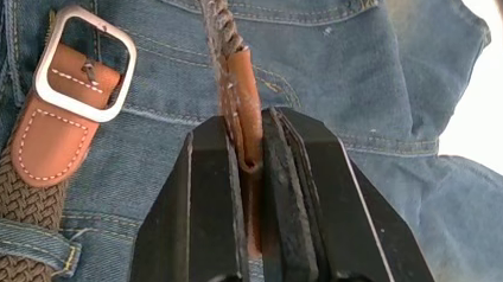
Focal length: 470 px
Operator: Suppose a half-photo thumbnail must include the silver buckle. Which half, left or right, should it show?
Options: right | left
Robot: left
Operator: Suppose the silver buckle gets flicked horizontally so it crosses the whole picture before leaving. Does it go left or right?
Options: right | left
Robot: right
